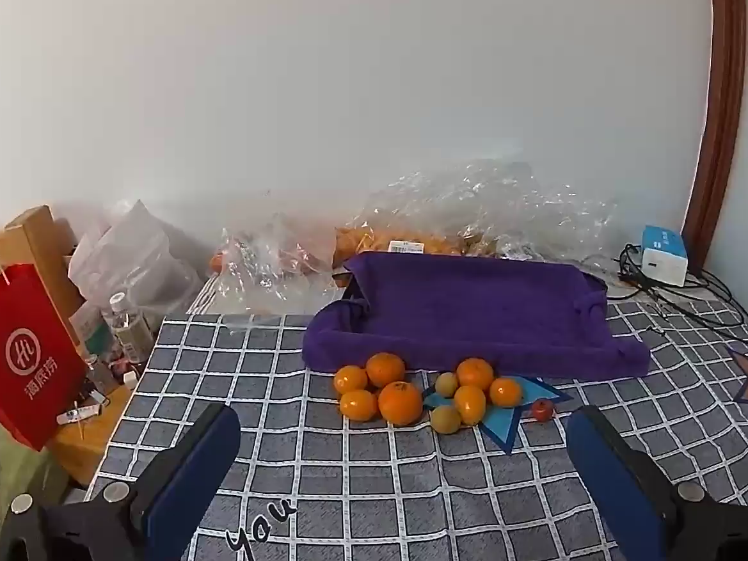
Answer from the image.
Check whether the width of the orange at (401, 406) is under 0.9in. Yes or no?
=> no
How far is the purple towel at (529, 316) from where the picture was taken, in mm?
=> 506mm
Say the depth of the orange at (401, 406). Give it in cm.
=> 35.4cm
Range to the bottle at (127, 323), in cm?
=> 49.6cm
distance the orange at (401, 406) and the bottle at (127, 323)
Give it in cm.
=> 44.7cm
